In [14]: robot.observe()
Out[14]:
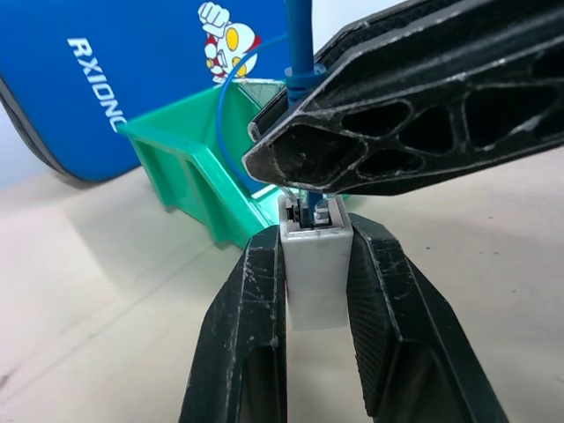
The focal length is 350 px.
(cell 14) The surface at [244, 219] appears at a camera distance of 6.5 in.
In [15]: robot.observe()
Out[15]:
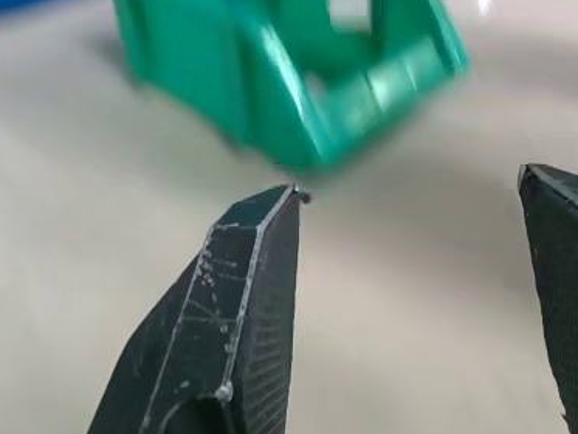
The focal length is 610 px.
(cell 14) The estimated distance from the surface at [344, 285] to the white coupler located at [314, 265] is 0.4 in.
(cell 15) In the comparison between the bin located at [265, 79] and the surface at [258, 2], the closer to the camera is the bin located at [265, 79].
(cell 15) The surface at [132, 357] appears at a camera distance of 2.7 in.
